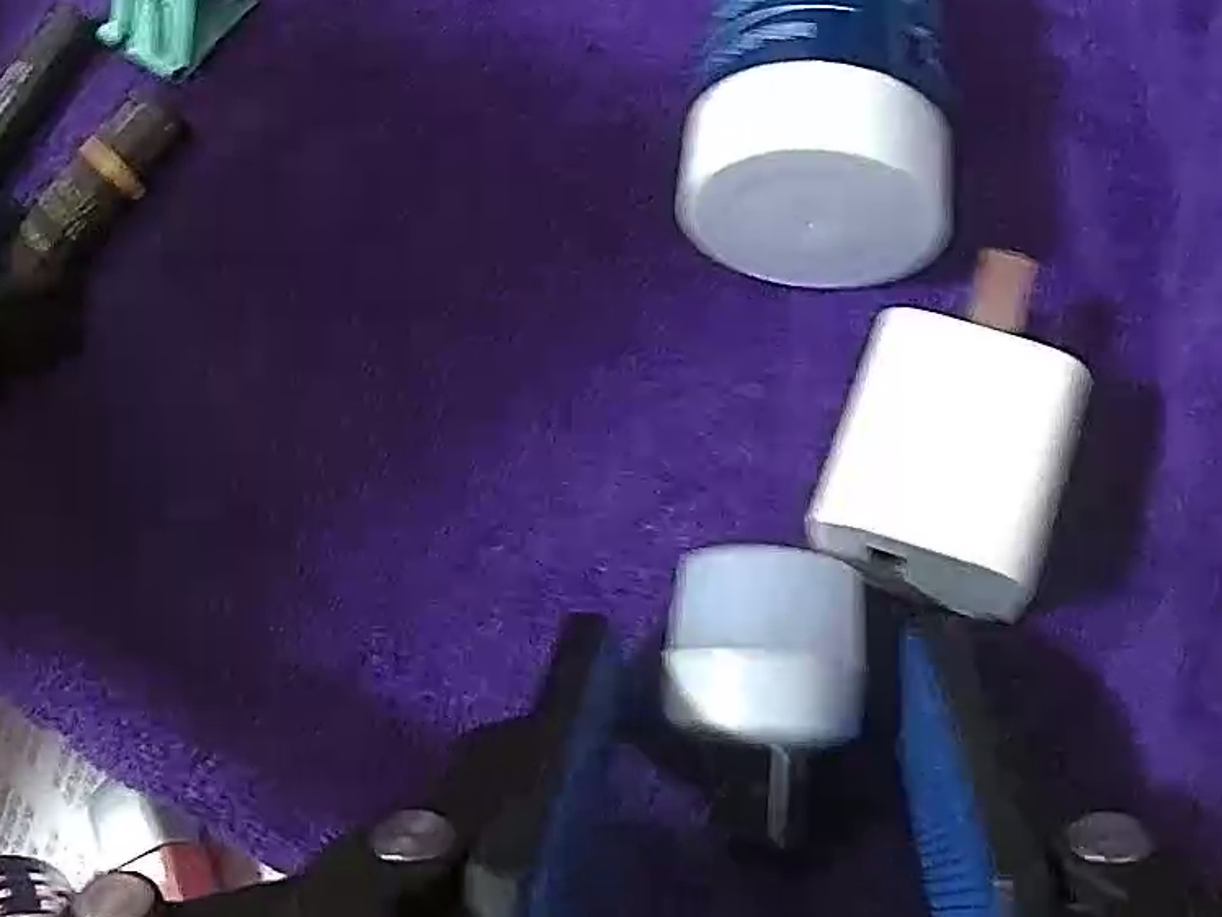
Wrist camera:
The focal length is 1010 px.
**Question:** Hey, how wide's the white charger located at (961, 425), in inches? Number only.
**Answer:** 1.1

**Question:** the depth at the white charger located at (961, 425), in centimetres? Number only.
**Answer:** 11.2

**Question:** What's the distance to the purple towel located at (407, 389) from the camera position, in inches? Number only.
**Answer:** 5.9

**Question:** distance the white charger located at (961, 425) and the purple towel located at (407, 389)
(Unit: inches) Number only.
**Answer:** 3.4

